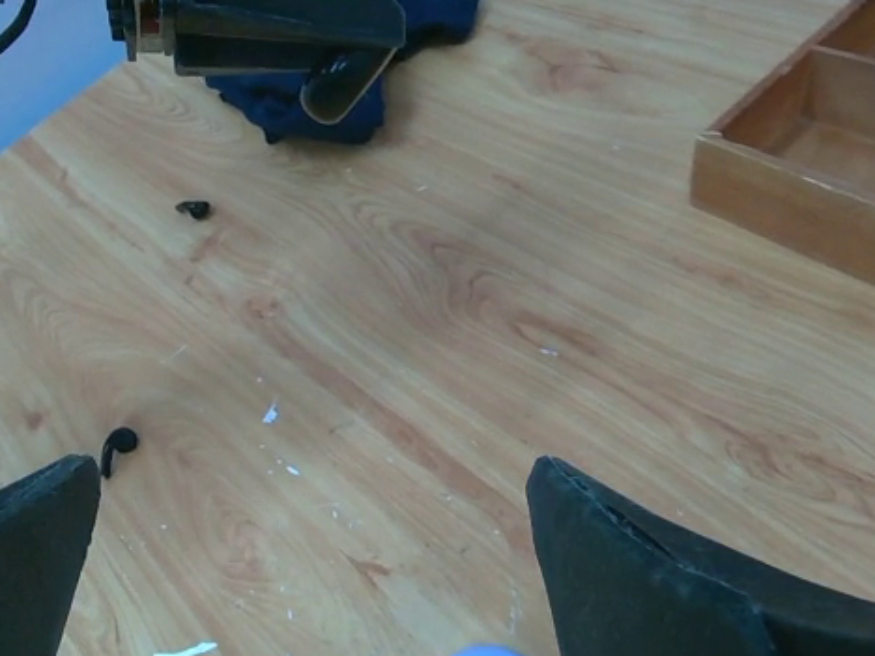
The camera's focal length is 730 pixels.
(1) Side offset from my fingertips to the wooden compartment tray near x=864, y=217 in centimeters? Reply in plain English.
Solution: Estimate: 24.8 centimetres right.
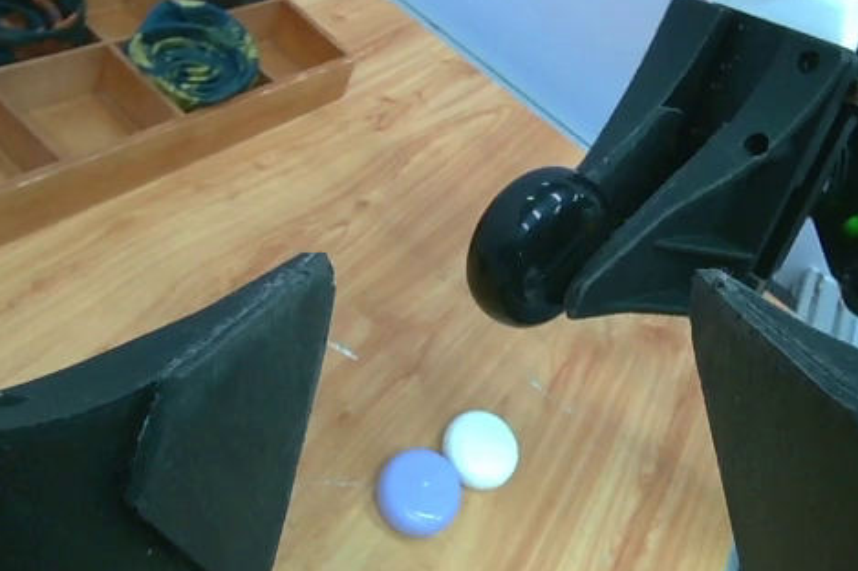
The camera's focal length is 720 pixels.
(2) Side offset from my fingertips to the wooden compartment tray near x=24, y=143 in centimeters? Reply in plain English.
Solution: Estimate: 30.2 centimetres left.
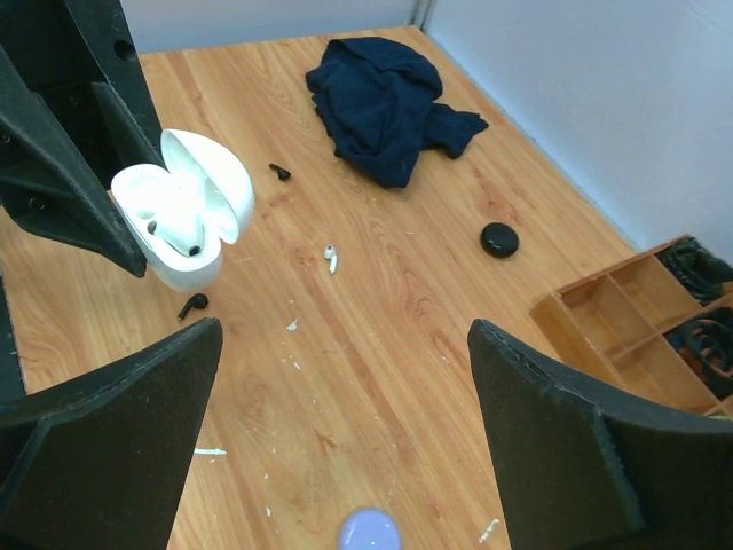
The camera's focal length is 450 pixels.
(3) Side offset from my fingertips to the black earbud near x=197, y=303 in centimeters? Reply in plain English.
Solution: Estimate: 15.4 centimetres left.
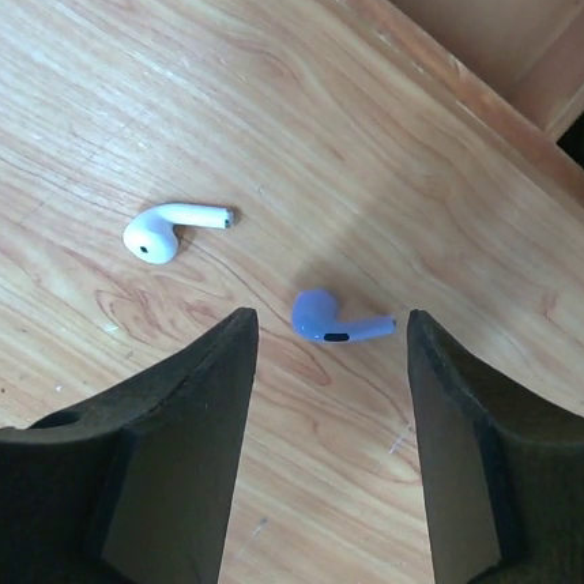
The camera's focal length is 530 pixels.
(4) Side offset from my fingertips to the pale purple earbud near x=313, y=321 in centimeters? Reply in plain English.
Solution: Estimate: 0.6 centimetres left.
